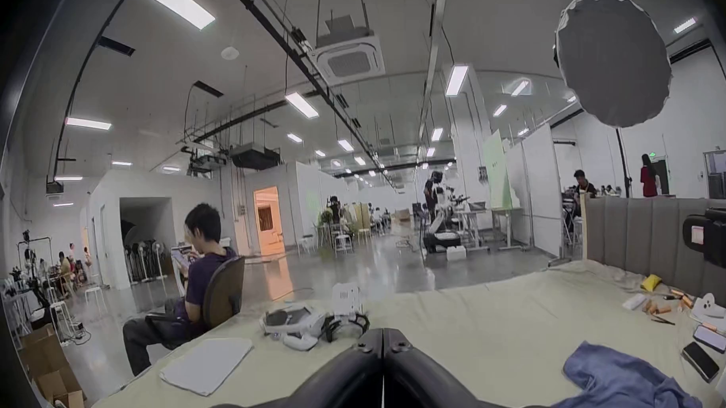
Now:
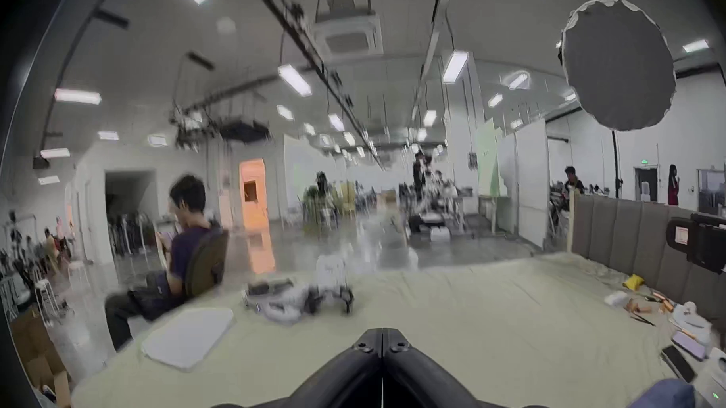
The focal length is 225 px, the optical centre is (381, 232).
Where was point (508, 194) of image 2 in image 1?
[520, 205]
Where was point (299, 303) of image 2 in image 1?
[315, 329]
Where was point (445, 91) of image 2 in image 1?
[449, 105]
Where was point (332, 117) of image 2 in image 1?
[341, 140]
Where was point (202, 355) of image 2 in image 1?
[221, 381]
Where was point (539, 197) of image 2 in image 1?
[552, 205]
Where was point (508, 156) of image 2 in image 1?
[517, 165]
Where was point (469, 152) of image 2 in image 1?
[478, 165]
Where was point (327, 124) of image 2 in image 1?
[337, 147]
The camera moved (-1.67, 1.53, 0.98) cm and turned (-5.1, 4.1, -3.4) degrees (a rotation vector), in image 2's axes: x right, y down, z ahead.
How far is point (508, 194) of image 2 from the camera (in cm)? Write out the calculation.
Match in image 1: (520, 205)
Lens distortion: too large to triangulate
Depth: about 359.0 cm
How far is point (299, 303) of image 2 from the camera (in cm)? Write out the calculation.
Match in image 1: (315, 329)
Lens distortion: too large to triangulate
Depth: about 71.2 cm
